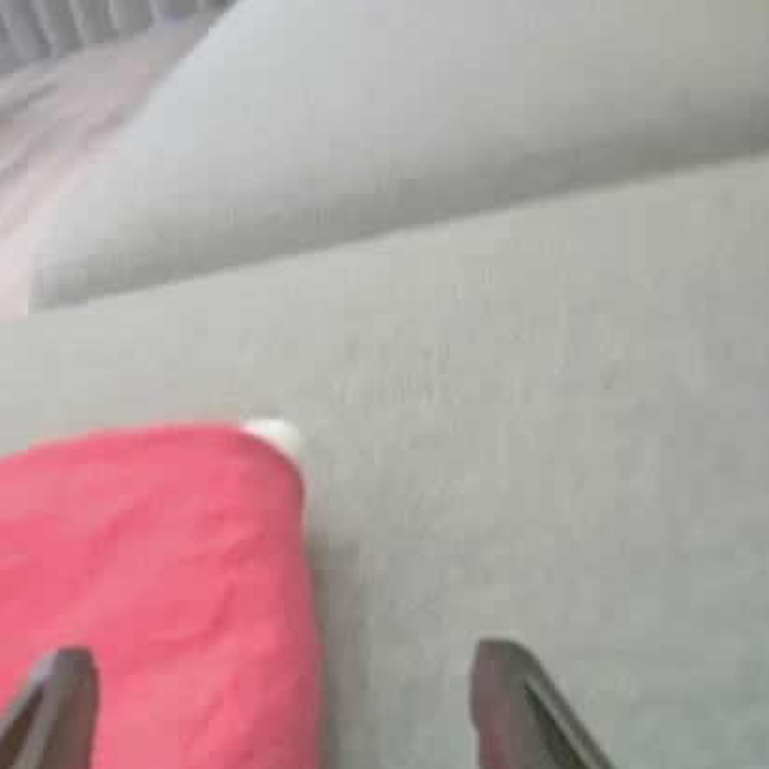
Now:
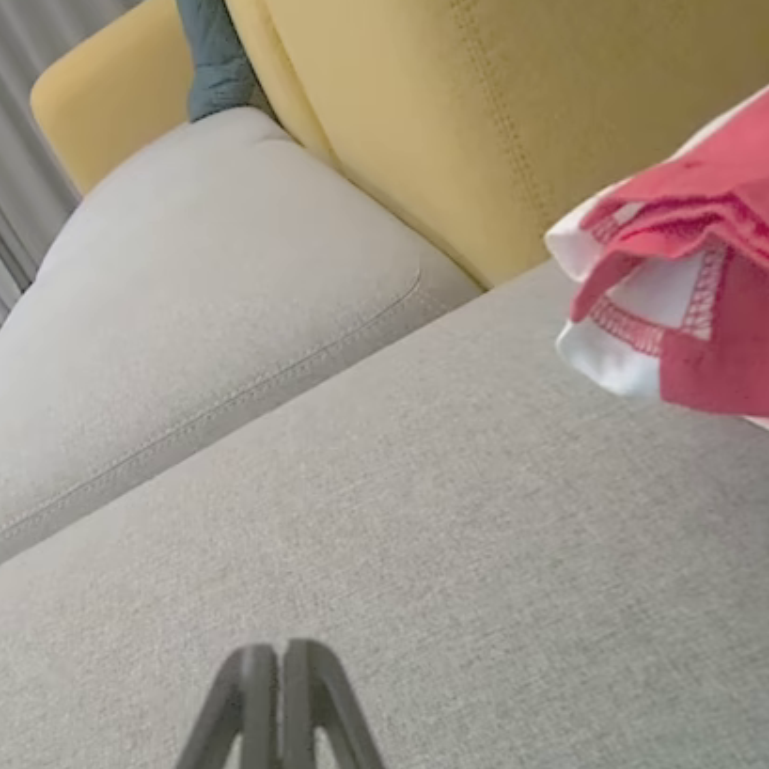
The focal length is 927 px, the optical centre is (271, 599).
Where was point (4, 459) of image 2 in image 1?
[251, 142]
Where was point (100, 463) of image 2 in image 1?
[366, 182]
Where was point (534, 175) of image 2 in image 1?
out of view
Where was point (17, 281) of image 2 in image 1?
out of view
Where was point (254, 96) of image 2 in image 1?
out of view
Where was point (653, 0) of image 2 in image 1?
out of view
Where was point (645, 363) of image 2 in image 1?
out of view
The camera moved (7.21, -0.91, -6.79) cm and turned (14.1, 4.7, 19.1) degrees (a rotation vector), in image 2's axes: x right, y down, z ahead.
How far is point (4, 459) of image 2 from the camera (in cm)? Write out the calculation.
Match in image 1: (251, 142)
Lens distortion: small
Without the rotation = (251, 142) rotated by (-14.1, -4.7, -19.1) degrees = (78, 433)
Shift in x = 78 - 4 = 74 px
Pixels from centre = 78 - 271 = -193 px
Depth = (focal length × move right - pixels from centre × move ahead) / shift = (927 × 7.21 - (-193) × (-6.79)) / 74 = (6683.67 - 1310.47) / 74 = 5373.2 / 74 = 72.6 cm
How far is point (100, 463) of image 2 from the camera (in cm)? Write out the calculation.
Match in image 1: (366, 182)
Lens distortion: small
Without the rotation = (366, 182) rotated by (-14.1, -4.7, -19.1) degrees = (191, 435)
Shift in x = 191 - 100 = 91 px
Pixels from centre = 191 - 271 = -80 px
Depth = (focal length × move right - pixels from centre × move ahead) / shift = (927 × 7.21 - (-80) × (-6.79)) / 91 = (6683.67 - 543.2) / 91 = 6140.47 / 91 = 67.5 cm
